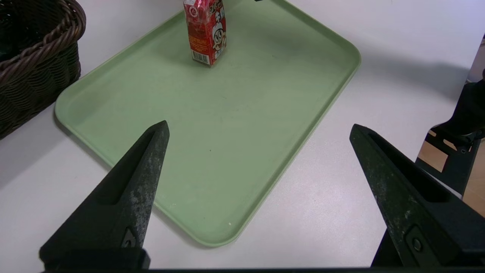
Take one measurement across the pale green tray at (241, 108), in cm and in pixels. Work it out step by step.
Real span ≈ 27.2 cm
Opposite edges: (137, 41), (293, 156)
Span in the image = √((293 − 137)² + (156 − 41)²) = 194 px
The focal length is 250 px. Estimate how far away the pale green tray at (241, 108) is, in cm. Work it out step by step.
Depth = focal length × real span / span in the image = 250 × 27.2 / 194 = 35.1 cm
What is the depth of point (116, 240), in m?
0.066
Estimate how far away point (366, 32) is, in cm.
43.8
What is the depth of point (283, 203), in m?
0.290
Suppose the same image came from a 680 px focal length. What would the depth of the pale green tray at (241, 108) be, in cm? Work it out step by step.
Depth = focal length × real span / span in the image = 680 × 27.2 / 194 = 95.3 cm
